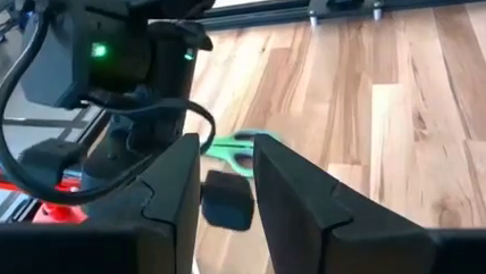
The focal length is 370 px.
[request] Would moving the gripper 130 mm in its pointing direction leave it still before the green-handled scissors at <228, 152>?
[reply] yes
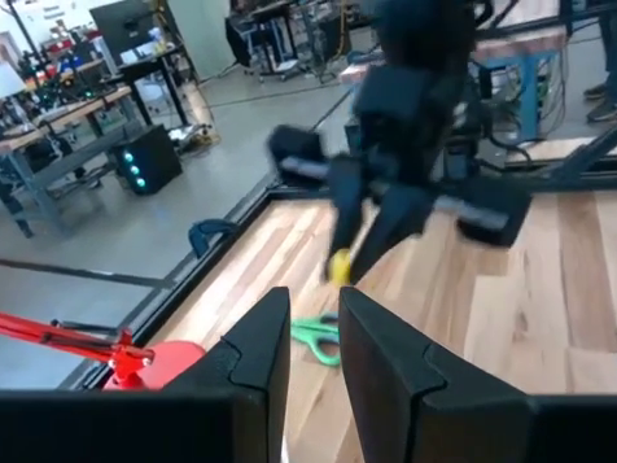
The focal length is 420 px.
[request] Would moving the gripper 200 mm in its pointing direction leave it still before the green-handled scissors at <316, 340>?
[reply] yes
